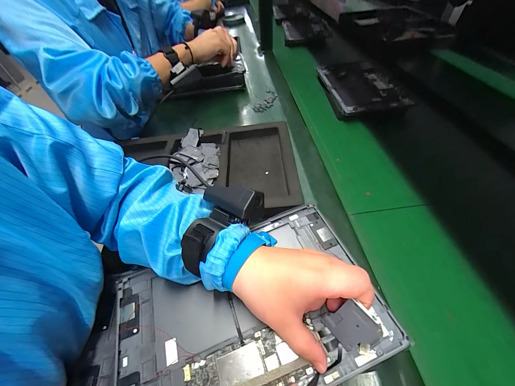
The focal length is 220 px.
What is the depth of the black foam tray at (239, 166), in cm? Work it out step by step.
Edges: (124, 154), (289, 134)
True size ≈ 30.3 cm
Apparent size = √((289 − 124)² + (154 − 134)²) = 166 px
Distance from the camera = focal length × true size ÷ apparent size = 220 × 30.3 ÷ 166 = 40.2 cm
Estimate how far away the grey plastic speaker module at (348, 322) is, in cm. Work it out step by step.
Edges: (341, 304), (376, 344)
True size ≈ 4.4 cm
Apparent size = √((376 − 341)² + (344 − 304)²) = 53 px
Distance from the camera = focal length × true size ÷ apparent size = 220 × 4.4 ÷ 53 = 18.3 cm
